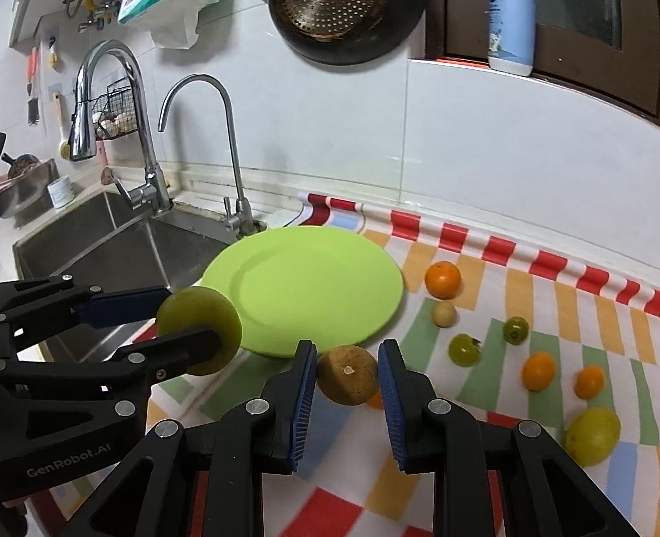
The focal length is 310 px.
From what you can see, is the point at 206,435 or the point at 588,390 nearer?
the point at 206,435

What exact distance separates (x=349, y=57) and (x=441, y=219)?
0.249 metres

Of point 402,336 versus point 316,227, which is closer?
point 402,336

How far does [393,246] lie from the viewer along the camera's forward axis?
1.344 ft

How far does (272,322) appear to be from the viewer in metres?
0.292

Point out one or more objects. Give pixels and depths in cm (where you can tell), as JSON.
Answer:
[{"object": "green fruit", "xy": [202, 307], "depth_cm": 14.7}, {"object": "round brownish-yellow fruit", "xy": [347, 374], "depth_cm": 10.8}, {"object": "plate", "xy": [303, 292], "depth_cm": 32.9}, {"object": "yellow-green lemon", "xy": [592, 435]}]

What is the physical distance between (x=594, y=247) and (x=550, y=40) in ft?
0.953

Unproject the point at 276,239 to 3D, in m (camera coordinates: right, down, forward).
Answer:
(-0.071, -0.038, 0.399)

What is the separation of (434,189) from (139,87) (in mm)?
570

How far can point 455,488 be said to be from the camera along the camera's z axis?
0.044 m

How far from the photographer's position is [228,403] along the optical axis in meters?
0.223

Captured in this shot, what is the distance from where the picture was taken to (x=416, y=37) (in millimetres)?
302

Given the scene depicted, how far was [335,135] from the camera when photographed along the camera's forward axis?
41.7 cm

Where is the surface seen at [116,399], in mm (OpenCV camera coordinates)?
(-74, 45, 80)

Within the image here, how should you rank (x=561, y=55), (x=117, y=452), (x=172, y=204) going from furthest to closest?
1. (x=172, y=204)
2. (x=561, y=55)
3. (x=117, y=452)

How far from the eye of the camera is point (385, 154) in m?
0.397

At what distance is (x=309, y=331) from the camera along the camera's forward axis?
279mm

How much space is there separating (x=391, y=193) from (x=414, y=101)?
0.138 m
